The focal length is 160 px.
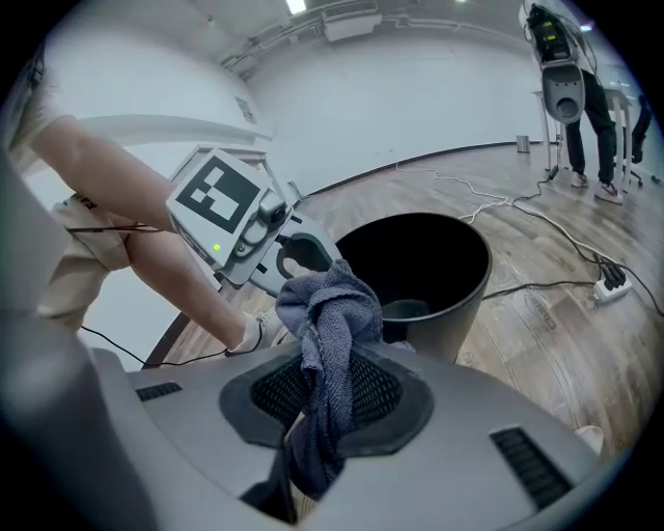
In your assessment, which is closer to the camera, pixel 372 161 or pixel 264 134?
pixel 264 134

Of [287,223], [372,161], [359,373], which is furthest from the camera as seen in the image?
[372,161]

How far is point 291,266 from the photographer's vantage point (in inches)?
33.87

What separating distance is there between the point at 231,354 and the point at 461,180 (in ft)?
5.714

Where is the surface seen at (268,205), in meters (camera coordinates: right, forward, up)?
(-0.057, 0.133, 0.052)

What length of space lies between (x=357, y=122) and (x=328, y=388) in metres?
3.755

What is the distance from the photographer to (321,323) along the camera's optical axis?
0.092 meters

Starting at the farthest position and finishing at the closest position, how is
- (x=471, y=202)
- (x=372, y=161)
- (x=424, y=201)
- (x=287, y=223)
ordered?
(x=372, y=161) > (x=424, y=201) > (x=471, y=202) > (x=287, y=223)

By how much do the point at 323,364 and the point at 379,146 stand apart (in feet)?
12.145

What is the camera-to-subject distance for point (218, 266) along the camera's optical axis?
0.345 ft

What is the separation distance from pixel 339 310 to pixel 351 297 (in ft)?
0.037

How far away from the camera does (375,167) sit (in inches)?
115.69

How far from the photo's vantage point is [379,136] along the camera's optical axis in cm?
258.0

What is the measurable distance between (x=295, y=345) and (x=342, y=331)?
0.104 feet

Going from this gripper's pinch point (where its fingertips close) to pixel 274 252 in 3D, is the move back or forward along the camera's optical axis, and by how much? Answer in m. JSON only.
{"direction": "forward", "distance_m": 0.052}

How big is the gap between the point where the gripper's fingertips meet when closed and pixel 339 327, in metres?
0.025

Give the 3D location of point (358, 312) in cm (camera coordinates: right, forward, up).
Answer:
(1.8, 9.6, -3.2)

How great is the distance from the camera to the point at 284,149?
2.848 meters

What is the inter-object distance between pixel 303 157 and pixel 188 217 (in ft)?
11.835

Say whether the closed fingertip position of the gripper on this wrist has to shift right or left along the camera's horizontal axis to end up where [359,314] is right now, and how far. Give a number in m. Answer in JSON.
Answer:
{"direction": "right", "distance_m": 0.026}

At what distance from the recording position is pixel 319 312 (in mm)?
98

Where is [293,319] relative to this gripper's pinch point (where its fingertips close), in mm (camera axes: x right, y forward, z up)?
(-22, 9, 8)

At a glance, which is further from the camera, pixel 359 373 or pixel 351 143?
pixel 351 143

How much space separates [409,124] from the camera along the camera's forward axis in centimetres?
236.4

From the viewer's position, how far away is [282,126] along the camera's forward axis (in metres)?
2.565

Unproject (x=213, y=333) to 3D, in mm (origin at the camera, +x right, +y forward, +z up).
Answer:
(-269, 293, -164)

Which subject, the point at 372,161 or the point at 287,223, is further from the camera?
the point at 372,161
